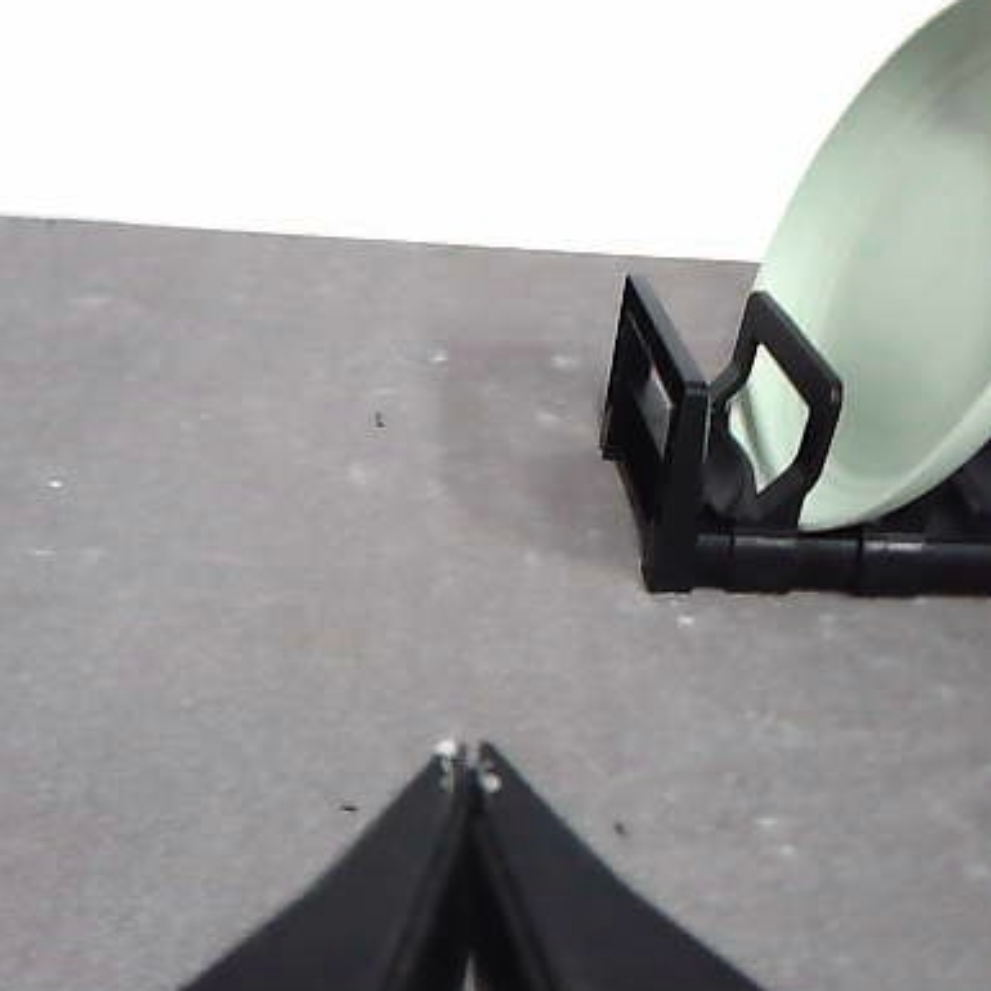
Does the TCP fall short of the rack at (989, 534) after 0.2 m along its heading?
A) Yes
B) No
A
So is the rack at (989, 534) left of the fingers, or right of them?
A) left
B) right
B
